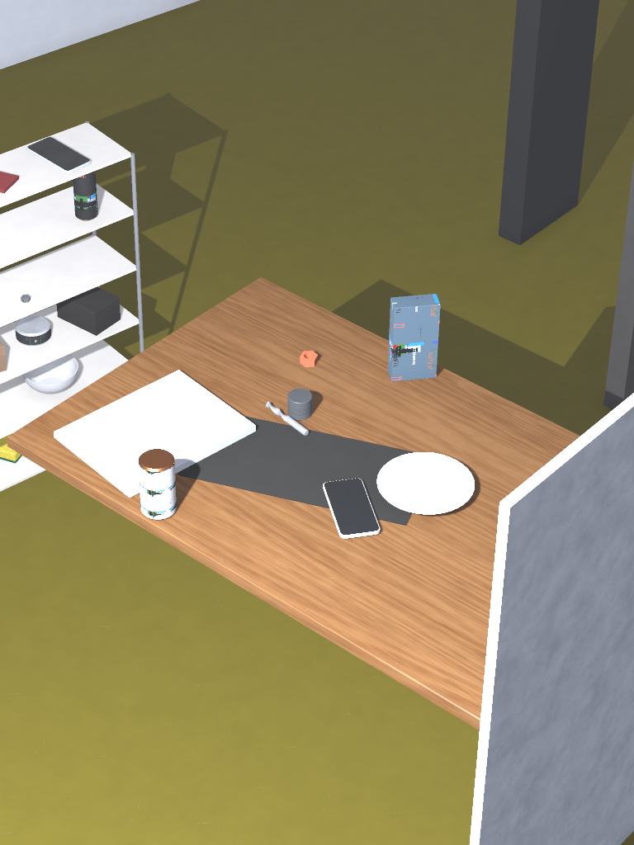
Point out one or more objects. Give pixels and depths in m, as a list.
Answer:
- nut [309,359]: 4.174 m
- tray [153,424]: 4.018 m

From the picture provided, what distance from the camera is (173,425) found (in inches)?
158.12

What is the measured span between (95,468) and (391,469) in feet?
1.838

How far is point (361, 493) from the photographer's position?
385.4cm

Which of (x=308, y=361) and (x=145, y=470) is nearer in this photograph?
(x=145, y=470)

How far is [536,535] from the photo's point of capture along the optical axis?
3.213 m

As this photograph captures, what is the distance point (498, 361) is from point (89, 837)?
1.890 metres

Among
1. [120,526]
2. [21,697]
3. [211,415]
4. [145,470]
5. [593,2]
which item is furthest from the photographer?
[593,2]

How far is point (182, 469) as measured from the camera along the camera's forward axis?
12.836 ft

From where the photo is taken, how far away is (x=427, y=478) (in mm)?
3897

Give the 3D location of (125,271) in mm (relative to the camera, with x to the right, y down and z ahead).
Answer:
(-456, -359, 4924)

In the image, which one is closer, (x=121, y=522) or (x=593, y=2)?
(x=121, y=522)

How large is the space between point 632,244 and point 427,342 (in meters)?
1.079

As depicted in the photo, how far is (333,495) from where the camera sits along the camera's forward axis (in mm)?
3847

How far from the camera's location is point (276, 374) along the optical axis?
4161 millimetres

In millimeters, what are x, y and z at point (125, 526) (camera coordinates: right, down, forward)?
(-455, 249, 4917)

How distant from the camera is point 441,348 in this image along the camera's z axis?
5.504m

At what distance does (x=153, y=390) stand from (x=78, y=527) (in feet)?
2.956
